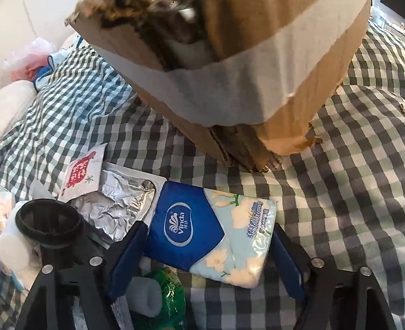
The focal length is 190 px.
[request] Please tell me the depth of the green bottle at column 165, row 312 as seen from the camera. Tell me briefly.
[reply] Its depth is about 0.079 m.
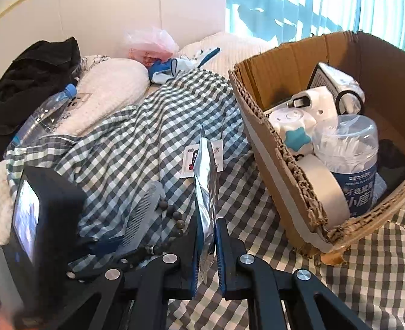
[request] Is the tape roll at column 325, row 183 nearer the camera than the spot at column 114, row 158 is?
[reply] yes
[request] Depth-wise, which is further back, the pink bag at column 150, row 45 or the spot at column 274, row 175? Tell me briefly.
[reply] The pink bag at column 150, row 45 is further away.
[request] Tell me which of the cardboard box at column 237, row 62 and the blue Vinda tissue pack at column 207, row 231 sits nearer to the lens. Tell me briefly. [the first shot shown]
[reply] The nearer one is the cardboard box.
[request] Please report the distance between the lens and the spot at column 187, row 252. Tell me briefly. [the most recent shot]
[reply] The camera is 0.080 m from the spot at column 187, row 252.
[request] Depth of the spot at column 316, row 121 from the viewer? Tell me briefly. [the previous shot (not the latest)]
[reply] The spot at column 316, row 121 sits about 0.134 m away.
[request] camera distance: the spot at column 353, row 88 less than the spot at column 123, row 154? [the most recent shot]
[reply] yes
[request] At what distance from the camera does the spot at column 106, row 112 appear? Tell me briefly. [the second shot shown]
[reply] That's 0.301 m.
